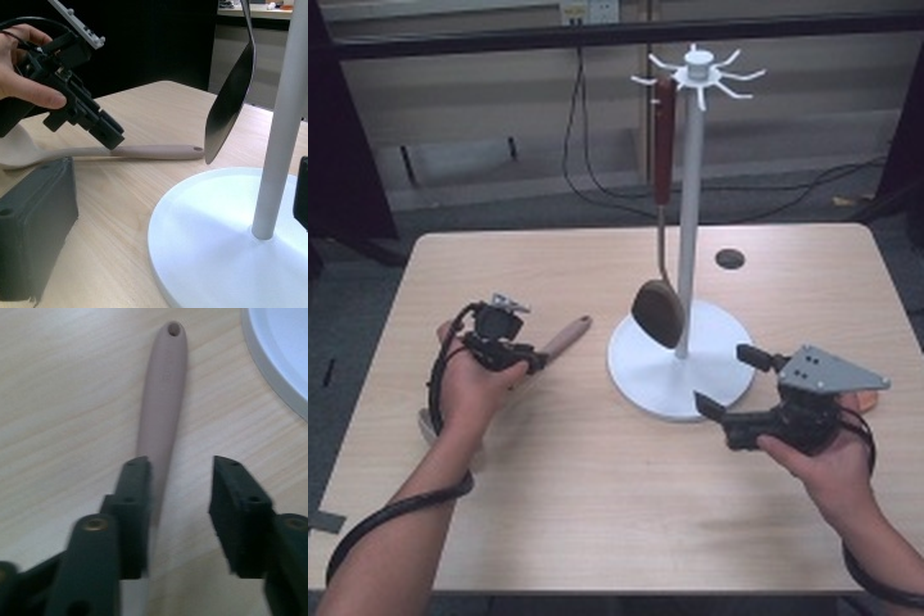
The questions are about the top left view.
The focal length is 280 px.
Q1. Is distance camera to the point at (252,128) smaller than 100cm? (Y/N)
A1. Y

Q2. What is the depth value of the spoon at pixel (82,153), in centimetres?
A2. I'd say 38.8cm.

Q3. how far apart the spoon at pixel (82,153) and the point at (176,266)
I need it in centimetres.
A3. Roughly 22.3cm.

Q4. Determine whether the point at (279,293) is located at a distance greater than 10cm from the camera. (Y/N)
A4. Y

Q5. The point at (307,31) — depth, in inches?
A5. I'd estimate 6.2in.

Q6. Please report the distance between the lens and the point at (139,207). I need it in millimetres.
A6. It's roughly 297mm from the lens.

